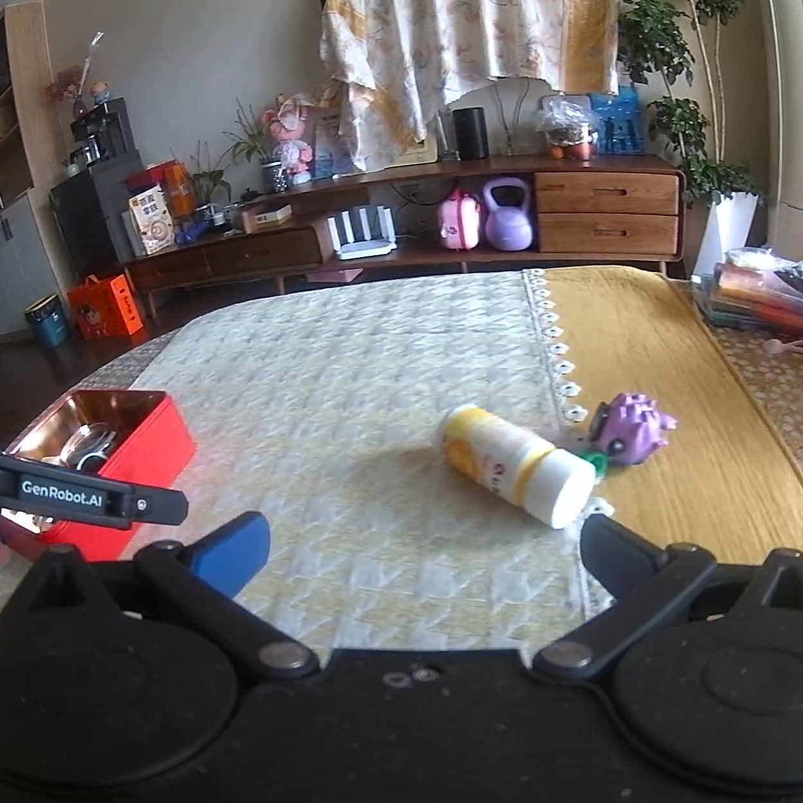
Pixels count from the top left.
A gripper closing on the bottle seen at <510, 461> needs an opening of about 4.5 cm.
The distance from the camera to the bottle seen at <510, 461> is 29.1 cm.
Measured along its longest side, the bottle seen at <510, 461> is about 11.1 cm.
